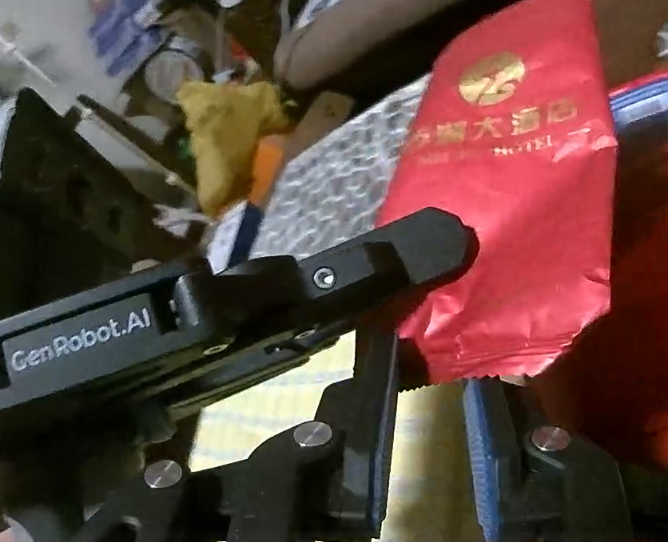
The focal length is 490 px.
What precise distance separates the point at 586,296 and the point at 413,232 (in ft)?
0.160

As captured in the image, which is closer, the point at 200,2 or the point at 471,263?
the point at 471,263

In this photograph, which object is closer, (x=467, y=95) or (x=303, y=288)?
(x=303, y=288)

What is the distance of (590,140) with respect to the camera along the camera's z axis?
0.379 feet

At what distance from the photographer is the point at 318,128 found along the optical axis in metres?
1.195

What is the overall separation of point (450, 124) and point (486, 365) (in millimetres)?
83

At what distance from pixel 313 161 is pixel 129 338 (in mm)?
645

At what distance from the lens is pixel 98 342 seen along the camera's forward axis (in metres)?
0.084

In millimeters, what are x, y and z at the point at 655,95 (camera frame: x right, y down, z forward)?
(188, -102, 231)

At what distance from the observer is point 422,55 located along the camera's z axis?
1.086m

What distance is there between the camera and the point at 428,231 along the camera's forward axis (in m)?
0.128

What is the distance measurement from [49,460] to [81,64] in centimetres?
209.4

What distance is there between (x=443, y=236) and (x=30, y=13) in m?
2.204

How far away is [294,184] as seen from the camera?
2.340ft

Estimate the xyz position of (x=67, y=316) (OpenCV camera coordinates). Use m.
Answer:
(-0.051, 0.010, 0.083)

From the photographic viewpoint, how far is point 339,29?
1066 millimetres

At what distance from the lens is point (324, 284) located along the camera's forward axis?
117mm

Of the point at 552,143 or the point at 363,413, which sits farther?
the point at 552,143

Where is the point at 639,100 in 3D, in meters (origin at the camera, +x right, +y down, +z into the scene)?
(0.180, -0.100, 0.239)

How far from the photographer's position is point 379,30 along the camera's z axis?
3.345ft

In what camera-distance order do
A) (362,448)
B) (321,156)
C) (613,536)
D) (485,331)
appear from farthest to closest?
(321,156), (485,331), (362,448), (613,536)

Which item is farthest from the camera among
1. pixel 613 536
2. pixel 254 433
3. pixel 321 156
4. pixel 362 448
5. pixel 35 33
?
pixel 35 33

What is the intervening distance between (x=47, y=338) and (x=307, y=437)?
52 millimetres
